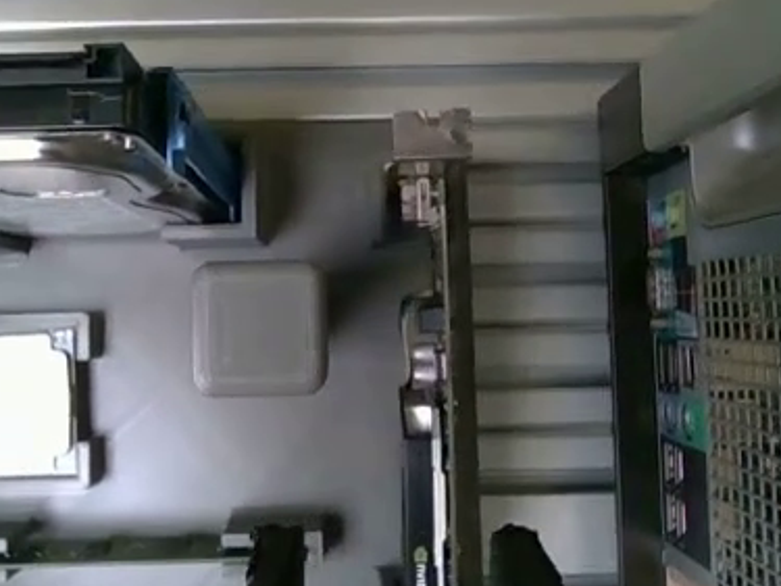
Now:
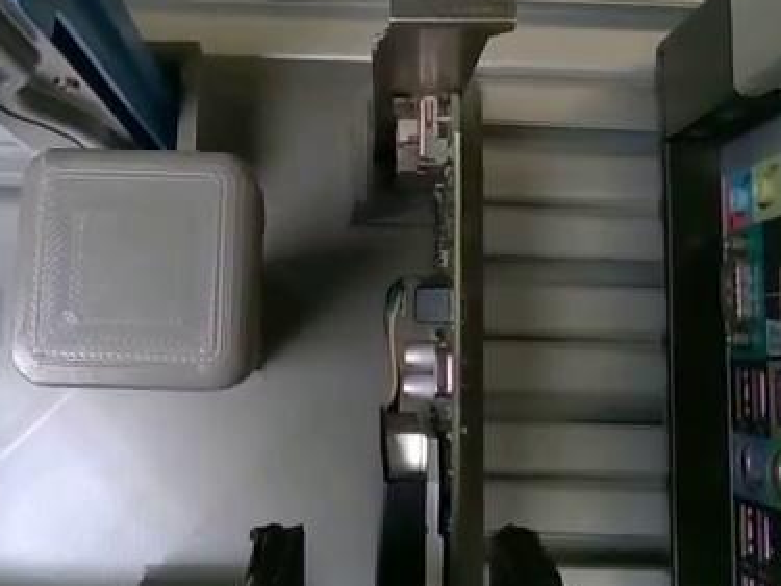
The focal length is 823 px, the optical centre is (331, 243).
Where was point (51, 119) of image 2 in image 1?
[164, 205]
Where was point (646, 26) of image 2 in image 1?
[594, 79]
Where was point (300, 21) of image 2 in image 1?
[324, 90]
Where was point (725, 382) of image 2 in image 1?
[653, 355]
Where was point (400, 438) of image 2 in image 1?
[414, 408]
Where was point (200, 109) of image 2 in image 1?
[258, 177]
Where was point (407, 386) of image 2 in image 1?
[416, 374]
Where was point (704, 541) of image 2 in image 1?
[640, 470]
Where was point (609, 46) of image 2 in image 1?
[563, 98]
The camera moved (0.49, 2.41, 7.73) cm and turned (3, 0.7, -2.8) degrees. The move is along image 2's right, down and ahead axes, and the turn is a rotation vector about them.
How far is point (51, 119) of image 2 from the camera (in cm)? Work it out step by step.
Match in image 1: (164, 205)
Lens distortion: small
Corrected for the turn = (164, 205) rotated by (-3, -0.7, 2.8) degrees = (155, 240)
Parallax in y = 240 - 119 = 121 px
Pixels from centre = 240 - 243 = -3 px
Depth = (focal length * move down - pixels from centre * move ahead) / parallax = (823 * 2.41 - (-3) * 7.73) / 121 = (1983.43 - (-23.19)) / 121 = 2006.62 / 121 = 16.6 cm
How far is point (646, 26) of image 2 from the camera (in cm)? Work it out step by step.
Match in image 1: (594, 79)
Lens distortion: small
Corrected for the turn = (594, 79) rotated by (-3, -0.7, 2.8) degrees = (587, 136)
Parallax in y = 136 - 26 = 110 px
Pixels from centre = 136 - 243 = -107 px
Depth = (focal length * move down - pixels from centre * move ahead) / parallax = (823 * 2.41 - (-107) * 7.73) / 110 = (1983.43 - (-827.11)) / 110 = 2810.54 / 110 = 25.6 cm
